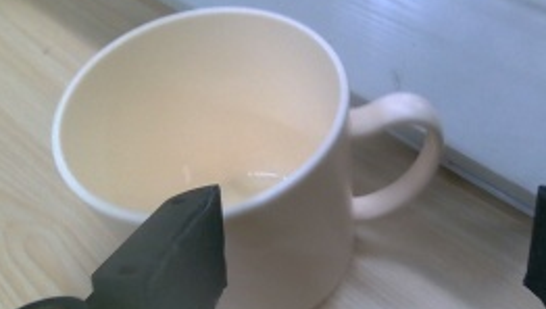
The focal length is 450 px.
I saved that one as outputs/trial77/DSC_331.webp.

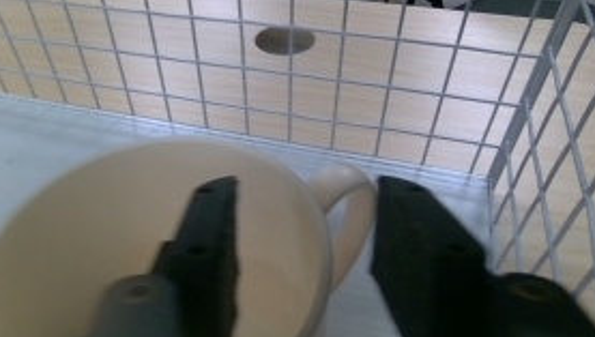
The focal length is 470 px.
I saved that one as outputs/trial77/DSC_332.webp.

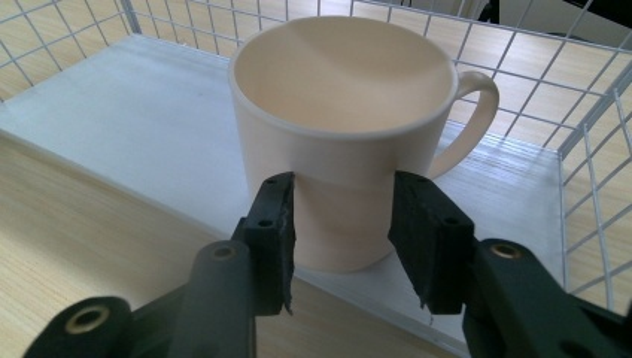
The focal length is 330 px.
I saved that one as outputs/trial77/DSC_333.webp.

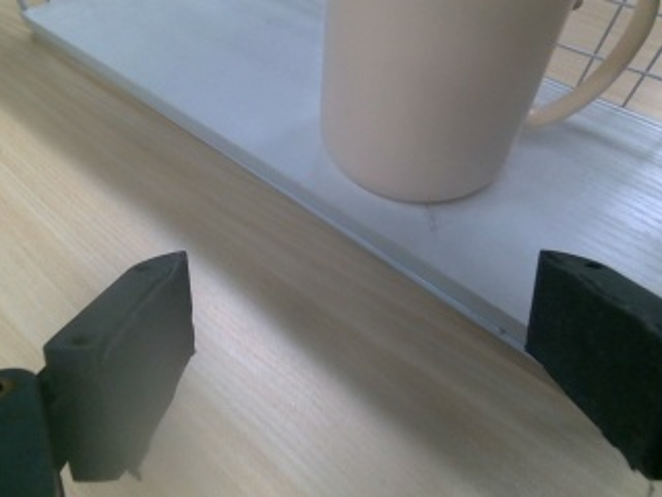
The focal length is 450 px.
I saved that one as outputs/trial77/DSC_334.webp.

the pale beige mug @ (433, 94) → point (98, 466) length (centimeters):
13.4
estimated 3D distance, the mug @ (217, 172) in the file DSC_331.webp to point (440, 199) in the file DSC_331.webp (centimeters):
10.4
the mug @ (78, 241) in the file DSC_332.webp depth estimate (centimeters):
13.2
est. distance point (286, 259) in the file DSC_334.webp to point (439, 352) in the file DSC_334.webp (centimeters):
7.2
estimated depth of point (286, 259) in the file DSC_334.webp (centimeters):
19.0
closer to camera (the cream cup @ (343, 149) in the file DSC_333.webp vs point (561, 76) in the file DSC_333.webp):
cream cup @ (343, 149) in the file DSC_333.webp
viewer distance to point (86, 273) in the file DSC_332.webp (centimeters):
13.5
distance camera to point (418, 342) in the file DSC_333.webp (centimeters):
15.5
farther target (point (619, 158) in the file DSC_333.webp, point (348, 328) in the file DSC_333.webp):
point (619, 158) in the file DSC_333.webp
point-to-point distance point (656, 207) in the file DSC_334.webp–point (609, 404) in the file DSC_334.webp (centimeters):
15.2
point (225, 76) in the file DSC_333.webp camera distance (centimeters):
27.8
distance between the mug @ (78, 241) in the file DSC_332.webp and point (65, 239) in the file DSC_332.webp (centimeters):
0.4
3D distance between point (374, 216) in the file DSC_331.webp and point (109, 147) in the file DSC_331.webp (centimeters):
10.0
